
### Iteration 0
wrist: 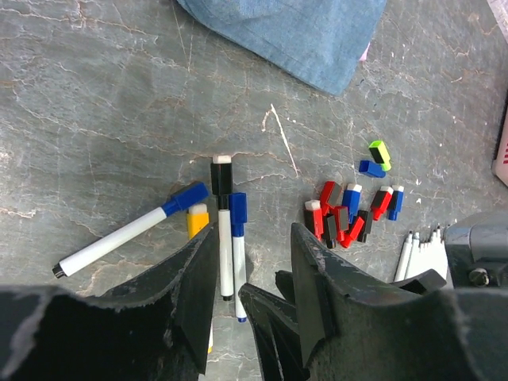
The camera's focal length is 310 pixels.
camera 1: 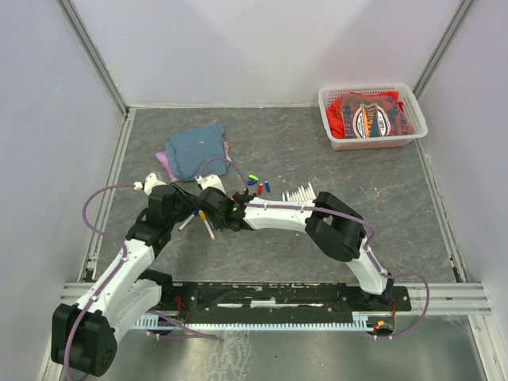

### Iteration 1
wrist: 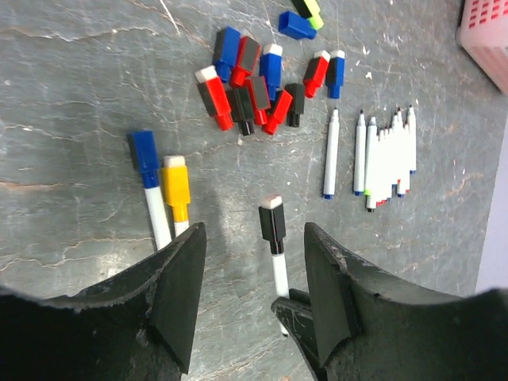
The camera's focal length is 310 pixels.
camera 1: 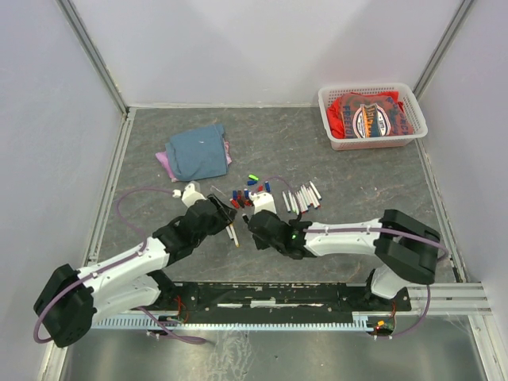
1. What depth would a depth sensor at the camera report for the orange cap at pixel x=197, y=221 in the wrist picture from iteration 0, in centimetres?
21.8 centimetres
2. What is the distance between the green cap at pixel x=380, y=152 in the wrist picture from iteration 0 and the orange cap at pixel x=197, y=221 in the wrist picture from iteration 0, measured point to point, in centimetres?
21.3 centimetres
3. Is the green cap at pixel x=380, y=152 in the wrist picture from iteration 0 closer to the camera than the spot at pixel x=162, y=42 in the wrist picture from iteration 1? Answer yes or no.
no
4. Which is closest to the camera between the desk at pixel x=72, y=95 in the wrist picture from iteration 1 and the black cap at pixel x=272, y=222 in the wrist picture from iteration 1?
the desk
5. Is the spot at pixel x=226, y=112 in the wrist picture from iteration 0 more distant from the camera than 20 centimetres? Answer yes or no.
yes
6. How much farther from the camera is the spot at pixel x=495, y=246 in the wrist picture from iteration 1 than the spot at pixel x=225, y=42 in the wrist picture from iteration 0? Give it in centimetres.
41.0 centimetres
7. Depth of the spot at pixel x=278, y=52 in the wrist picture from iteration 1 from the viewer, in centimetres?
22.8 centimetres
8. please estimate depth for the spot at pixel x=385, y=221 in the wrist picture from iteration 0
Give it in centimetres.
36.0 centimetres
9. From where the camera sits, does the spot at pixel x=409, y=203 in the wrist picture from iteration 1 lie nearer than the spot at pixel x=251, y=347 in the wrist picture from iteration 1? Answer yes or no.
no
